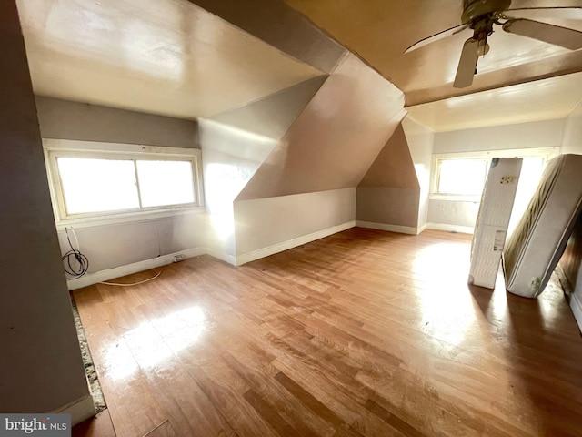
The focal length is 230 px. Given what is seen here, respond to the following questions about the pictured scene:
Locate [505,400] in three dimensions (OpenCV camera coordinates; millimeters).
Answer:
(1216, 1030, 1312)

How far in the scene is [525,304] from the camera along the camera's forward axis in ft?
7.44

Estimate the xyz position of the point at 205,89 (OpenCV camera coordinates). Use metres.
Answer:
(-0.82, -1.23, 2.22)

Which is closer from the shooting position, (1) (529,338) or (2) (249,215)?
(1) (529,338)

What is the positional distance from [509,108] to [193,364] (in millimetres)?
4890

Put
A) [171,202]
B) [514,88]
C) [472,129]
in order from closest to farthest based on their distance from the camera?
[514,88], [171,202], [472,129]

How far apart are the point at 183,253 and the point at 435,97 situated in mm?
4082

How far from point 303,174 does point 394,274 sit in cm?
190

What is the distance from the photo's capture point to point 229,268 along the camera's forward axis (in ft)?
10.7

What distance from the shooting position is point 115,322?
2082 millimetres

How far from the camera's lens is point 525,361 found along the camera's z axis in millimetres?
1580

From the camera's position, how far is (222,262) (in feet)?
11.4

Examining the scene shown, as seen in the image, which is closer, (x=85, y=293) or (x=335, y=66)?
(x=335, y=66)

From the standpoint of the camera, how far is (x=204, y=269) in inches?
127

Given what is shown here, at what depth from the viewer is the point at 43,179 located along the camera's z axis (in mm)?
1041

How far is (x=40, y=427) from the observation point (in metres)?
1.11

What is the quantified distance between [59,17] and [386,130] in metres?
3.67

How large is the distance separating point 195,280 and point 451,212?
5.14m

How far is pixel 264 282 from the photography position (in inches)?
111

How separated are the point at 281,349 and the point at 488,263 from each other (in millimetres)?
2465

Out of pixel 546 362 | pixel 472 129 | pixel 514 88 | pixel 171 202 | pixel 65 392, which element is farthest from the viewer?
pixel 472 129

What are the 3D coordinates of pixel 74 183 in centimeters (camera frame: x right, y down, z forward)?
(-248, -40, 264)

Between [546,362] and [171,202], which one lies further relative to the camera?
[171,202]
